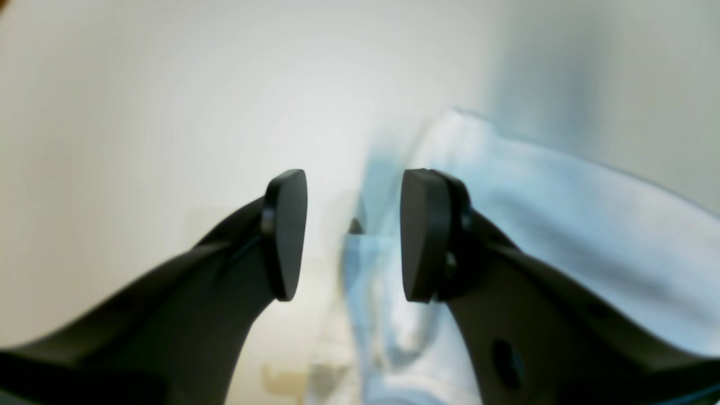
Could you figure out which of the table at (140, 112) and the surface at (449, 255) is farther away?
The table at (140, 112).
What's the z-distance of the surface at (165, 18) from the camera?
201 millimetres.
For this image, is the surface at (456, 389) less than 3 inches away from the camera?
No.
